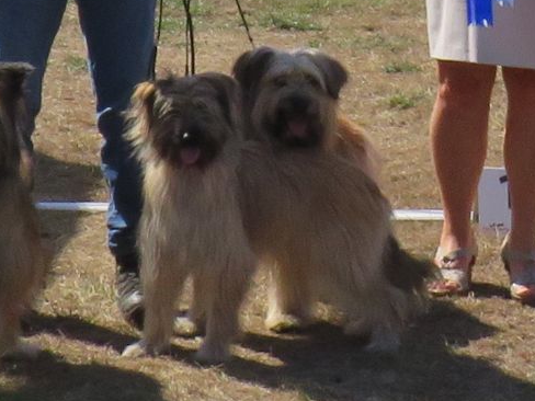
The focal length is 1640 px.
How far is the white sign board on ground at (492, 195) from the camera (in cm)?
519.5
